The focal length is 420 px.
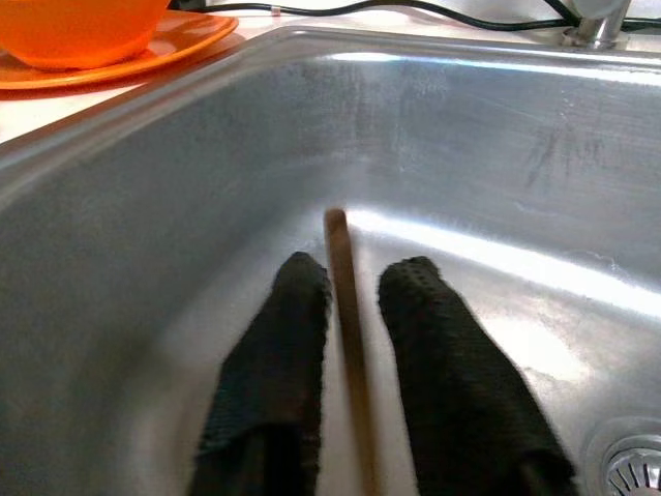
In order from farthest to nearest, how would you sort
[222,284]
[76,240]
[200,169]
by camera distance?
[222,284]
[200,169]
[76,240]

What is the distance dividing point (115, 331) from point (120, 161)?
0.10 meters

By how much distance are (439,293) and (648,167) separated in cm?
29.7

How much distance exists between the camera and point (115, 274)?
0.787ft

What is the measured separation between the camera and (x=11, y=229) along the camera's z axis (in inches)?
7.09

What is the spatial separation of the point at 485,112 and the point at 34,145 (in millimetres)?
296

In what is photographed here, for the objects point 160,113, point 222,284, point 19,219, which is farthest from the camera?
point 222,284

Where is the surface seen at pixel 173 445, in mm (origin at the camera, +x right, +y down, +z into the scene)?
(-102, 128, 270)

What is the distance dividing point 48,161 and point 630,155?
0.36m

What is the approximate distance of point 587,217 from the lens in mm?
323

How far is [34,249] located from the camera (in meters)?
0.19

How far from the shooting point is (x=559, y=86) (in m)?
0.29

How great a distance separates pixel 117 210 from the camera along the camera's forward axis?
0.23 meters

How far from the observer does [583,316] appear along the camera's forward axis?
332 millimetres

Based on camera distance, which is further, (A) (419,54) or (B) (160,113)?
(A) (419,54)

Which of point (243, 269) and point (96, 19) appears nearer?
point (96, 19)

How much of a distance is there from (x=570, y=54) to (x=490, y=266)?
0.570 ft

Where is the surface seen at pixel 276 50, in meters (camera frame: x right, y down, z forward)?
(-0.044, -0.161, 0.334)

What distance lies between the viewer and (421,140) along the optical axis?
34.8 centimetres

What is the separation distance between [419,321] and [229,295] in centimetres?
27.2

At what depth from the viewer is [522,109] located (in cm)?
30.5

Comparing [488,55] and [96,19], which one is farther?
[488,55]

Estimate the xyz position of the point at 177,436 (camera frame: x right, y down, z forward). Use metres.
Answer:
(-0.101, 0.124, 0.273)
